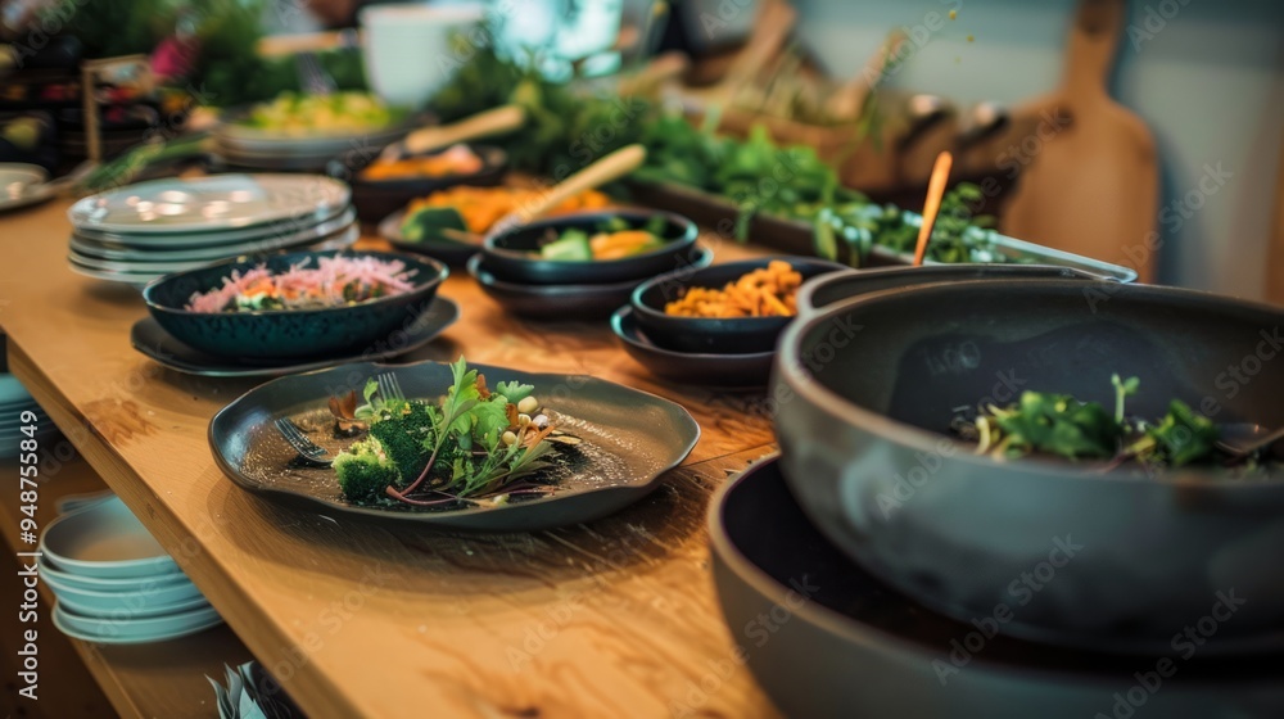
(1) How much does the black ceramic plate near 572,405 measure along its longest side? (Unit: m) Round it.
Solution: 0.3 m.
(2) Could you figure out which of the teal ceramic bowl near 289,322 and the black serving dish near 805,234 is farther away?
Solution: The black serving dish.
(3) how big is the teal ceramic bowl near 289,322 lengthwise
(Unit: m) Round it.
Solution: 0.2 m.
